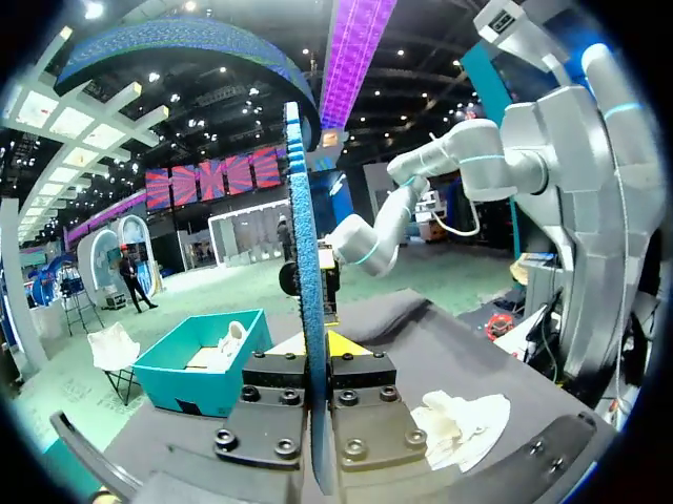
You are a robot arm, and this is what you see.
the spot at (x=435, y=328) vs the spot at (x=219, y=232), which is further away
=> The more distant is the spot at (x=219, y=232).
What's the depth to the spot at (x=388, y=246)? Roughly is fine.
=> The depth is 56 cm.
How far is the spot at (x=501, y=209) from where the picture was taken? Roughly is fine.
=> Depth: 375 cm.
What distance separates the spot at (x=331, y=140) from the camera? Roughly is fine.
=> Roughly 686 cm.
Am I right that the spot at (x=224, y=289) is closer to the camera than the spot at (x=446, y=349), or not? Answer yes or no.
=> No.
